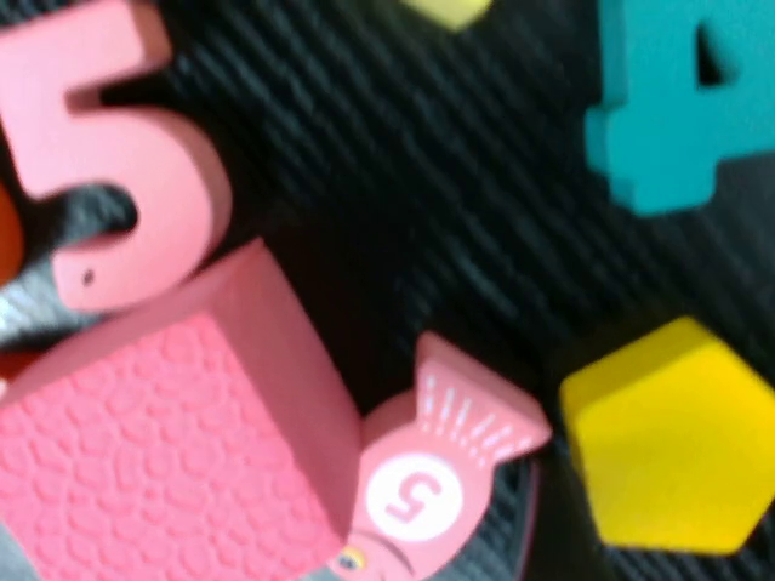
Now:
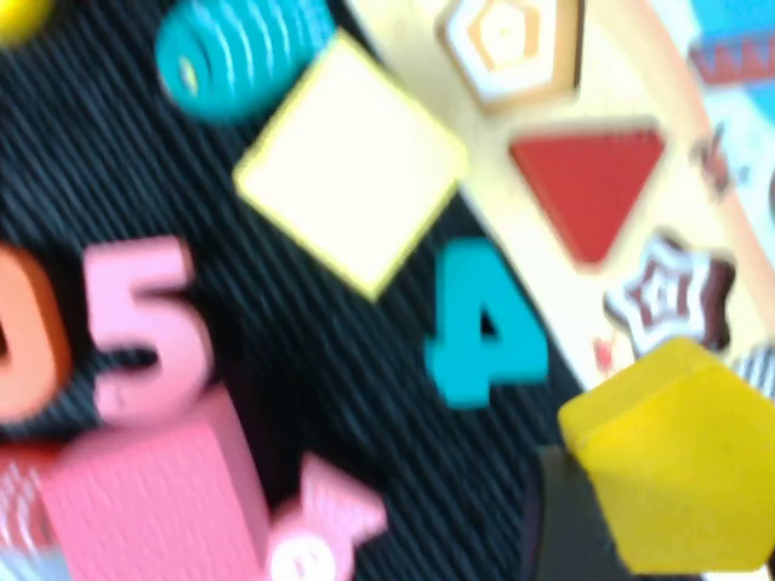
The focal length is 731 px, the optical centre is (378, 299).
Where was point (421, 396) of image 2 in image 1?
[583, 210]
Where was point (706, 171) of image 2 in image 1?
out of view
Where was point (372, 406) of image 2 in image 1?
[502, 239]
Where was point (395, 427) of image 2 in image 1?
[544, 267]
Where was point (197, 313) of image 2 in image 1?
[187, 126]
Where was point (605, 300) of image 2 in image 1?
out of view
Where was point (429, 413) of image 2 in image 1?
[599, 236]
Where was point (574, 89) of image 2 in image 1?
out of view
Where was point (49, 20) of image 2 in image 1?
out of view
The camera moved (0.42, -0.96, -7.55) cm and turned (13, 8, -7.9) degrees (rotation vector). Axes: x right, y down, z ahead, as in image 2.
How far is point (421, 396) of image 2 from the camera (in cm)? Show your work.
In image 1: (583, 210)
Lens distortion: small
With the camera's turn undone = (583, 210) rotated by (-13, -8, 7.9) degrees = (475, 398)
Shift in x = 475 - 421 = 54 px
Pixels from centre = 475 - 378 = 97 px
Depth = (focal length * move right - pixels from centre * move ahead) / shift = (731 * 0.42 - 97 * (-7.55)) / 54 = (307.02 - (-732.35)) / 54 = 1039.37 / 54 = 19.2 cm
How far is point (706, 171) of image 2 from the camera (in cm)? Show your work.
In image 1: out of view, so can't triangulate
Depth by eye ≈ 17.9 cm
